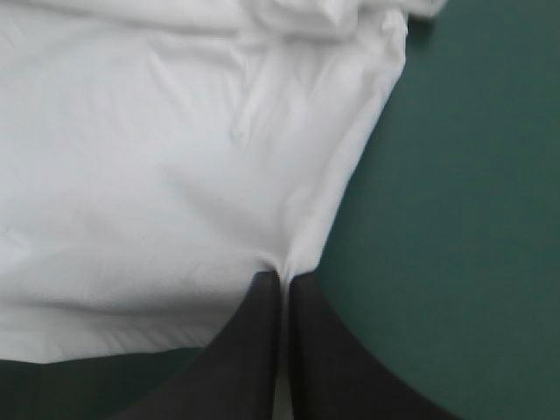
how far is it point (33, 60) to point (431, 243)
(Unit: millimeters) distance from point (33, 60) to point (431, 243) is roughly 390 millimeters
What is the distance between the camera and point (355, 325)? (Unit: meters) The estimated depth of point (355, 325) from the camera is 0.350 meters.
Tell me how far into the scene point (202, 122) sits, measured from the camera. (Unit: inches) From the lens, point (202, 122) is about 15.3 inches away.
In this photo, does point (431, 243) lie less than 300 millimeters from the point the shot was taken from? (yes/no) No
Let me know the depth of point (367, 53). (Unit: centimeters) The depth of point (367, 53) is 40.1 centimeters.
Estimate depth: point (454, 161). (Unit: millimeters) The estimated depth of point (454, 161) from the camera is 371 millimeters.
